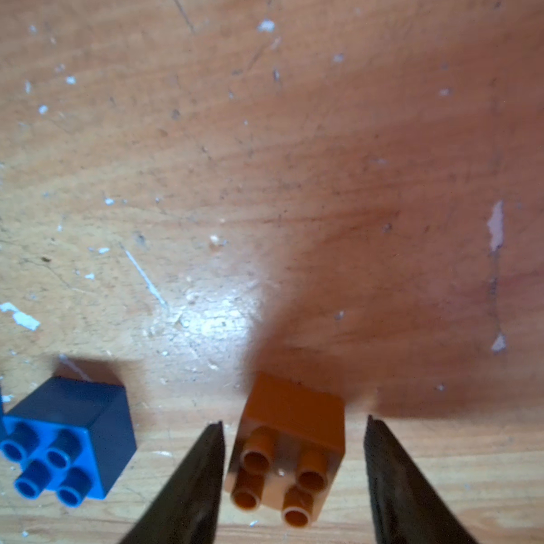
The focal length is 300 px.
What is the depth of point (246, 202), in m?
0.088
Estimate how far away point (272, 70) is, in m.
0.077
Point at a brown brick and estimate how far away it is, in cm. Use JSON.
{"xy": [288, 453], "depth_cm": 8.8}
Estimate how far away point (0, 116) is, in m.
0.090
